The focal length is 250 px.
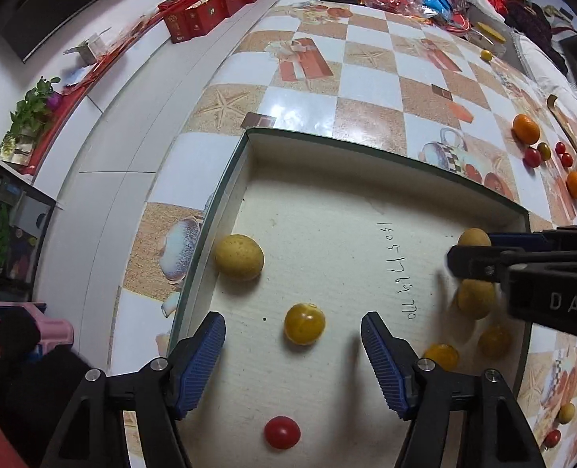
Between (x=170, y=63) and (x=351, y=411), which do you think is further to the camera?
(x=170, y=63)

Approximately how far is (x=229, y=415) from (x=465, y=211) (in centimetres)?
21.2

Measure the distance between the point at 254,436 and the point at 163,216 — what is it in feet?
0.52

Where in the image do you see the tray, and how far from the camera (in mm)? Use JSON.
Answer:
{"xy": [330, 218], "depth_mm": 152}

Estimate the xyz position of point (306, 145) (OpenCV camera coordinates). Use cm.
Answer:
(1.1, -5.4, 14.2)

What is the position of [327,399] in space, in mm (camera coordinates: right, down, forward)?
(22, 94, 116)

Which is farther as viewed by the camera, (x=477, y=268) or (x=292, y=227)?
(x=292, y=227)

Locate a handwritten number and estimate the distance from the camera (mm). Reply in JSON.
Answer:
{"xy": [401, 269], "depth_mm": 138}

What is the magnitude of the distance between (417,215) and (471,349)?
0.10 m

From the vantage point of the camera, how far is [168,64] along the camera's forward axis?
1151 millimetres

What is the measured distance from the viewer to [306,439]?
107 millimetres

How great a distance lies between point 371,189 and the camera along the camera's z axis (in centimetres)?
15.6

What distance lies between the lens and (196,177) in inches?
6.58

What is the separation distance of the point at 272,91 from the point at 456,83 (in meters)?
0.23

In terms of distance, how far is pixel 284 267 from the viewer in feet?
0.47

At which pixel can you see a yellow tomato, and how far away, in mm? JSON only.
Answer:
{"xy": [304, 323], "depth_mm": 117}

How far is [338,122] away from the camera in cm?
18.4

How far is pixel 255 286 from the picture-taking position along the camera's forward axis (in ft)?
0.46

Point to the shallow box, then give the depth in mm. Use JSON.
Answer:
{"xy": [310, 202], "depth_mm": 156}

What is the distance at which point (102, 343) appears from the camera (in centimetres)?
66.2
